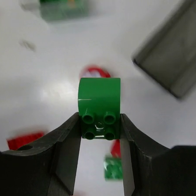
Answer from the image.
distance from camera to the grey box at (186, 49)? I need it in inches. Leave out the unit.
10.1
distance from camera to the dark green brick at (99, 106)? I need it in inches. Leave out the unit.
5.1
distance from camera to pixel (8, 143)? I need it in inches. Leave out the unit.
12.0
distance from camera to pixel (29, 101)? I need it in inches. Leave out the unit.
11.9
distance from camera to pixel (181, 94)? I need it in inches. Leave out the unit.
10.3
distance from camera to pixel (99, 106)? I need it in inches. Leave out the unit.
5.1
